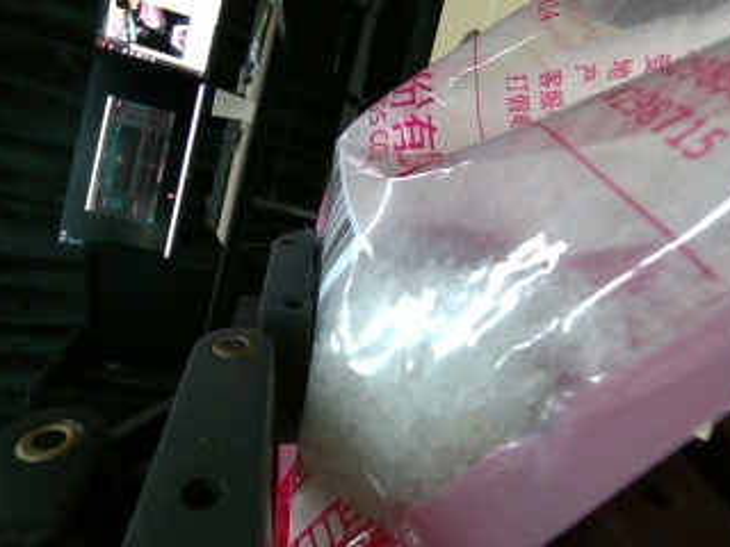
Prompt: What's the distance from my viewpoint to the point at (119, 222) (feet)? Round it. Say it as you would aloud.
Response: five feet

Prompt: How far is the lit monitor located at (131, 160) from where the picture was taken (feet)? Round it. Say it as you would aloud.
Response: five feet

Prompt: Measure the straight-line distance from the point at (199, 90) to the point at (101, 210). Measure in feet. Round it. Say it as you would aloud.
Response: two feet

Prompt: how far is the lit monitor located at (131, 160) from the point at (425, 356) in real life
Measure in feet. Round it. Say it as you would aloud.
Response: six feet

